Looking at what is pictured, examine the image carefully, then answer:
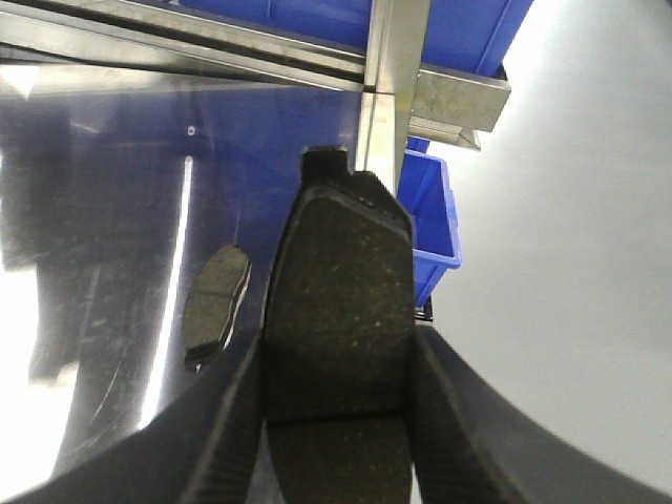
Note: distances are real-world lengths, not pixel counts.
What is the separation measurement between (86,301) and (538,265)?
1.448 m

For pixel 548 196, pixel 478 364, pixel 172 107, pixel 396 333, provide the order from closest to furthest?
pixel 396 333 → pixel 172 107 → pixel 478 364 → pixel 548 196

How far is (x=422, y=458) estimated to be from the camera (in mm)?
100

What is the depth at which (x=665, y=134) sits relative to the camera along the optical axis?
2.127 m

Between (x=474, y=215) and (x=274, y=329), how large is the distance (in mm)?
1688

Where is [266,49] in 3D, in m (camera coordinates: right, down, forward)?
(-0.087, -0.238, 0.669)

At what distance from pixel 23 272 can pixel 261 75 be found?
366 millimetres

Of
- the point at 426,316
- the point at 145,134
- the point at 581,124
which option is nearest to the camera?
the point at 145,134

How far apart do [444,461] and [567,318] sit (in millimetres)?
1519

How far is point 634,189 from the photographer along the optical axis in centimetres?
186.8

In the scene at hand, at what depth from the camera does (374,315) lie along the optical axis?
115 millimetres

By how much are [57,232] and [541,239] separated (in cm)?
152.4

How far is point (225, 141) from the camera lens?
544 mm

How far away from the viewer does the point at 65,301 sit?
38.3 cm

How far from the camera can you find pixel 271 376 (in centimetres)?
11.8

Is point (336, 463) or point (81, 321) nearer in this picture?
point (336, 463)

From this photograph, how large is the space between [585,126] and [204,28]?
1.920 metres

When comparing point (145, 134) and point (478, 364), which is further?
point (478, 364)

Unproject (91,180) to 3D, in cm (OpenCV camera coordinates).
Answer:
(-22.4, -5.1, 48.4)

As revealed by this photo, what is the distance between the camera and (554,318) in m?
1.449

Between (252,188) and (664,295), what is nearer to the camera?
(252,188)

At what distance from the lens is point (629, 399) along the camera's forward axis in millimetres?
1290

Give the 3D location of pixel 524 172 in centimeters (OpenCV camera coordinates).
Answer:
(69.8, -22.9, 190.7)
